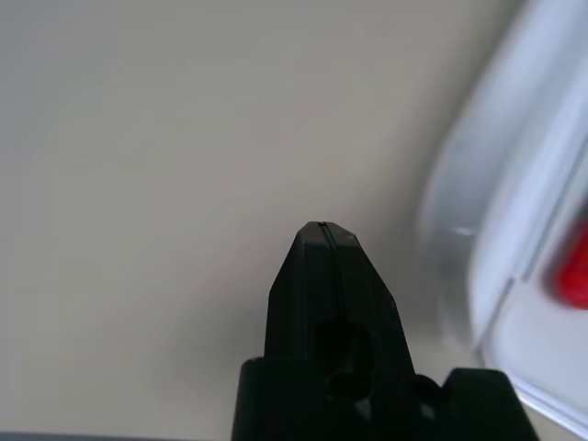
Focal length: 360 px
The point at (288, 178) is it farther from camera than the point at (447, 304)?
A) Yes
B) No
A) Yes
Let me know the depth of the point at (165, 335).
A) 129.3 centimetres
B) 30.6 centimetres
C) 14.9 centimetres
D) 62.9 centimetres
C) 14.9 centimetres
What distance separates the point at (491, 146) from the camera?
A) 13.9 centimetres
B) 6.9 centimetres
A) 13.9 centimetres
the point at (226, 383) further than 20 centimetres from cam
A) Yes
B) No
B) No
